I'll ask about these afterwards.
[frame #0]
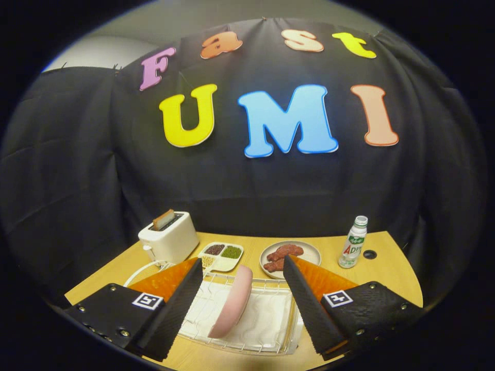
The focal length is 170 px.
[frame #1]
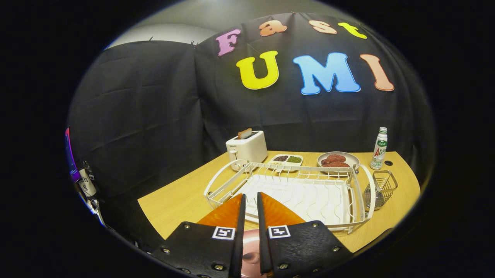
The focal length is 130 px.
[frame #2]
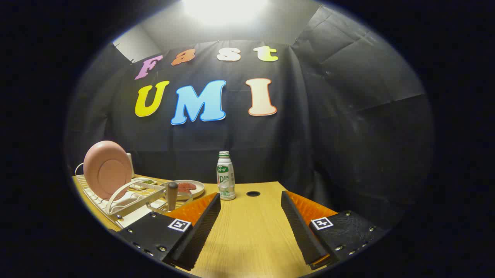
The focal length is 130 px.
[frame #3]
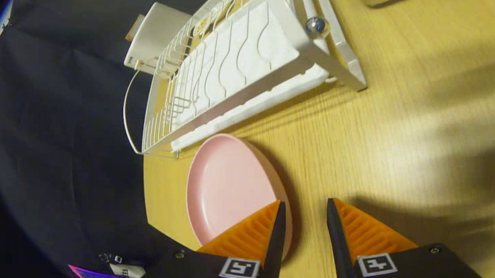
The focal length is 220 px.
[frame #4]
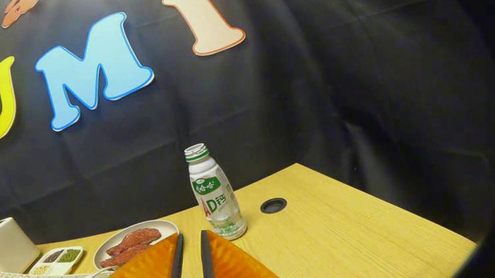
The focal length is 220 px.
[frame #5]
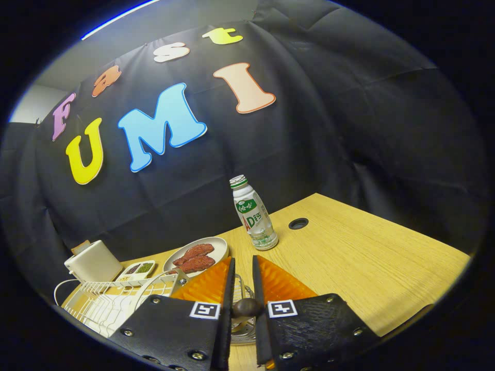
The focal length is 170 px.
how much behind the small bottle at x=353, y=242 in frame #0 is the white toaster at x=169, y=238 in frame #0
Roughly 5.1 inches
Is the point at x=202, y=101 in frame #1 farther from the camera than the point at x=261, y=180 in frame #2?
Yes
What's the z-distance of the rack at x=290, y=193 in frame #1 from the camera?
Roughly 14.5 inches
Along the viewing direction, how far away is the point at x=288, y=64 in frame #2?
Roughly 29.2 inches
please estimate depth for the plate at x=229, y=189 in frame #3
Roughly 11.2 inches
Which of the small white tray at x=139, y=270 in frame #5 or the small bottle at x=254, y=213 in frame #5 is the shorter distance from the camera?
The small bottle
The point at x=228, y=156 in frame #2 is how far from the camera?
Roughly 16.5 inches
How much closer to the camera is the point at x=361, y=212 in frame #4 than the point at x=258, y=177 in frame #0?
14.9 inches
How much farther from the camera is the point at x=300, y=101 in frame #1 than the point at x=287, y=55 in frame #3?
16.9 inches
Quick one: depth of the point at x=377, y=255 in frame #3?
Roughly 2.6 inches
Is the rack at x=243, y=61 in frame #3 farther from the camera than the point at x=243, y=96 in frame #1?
No
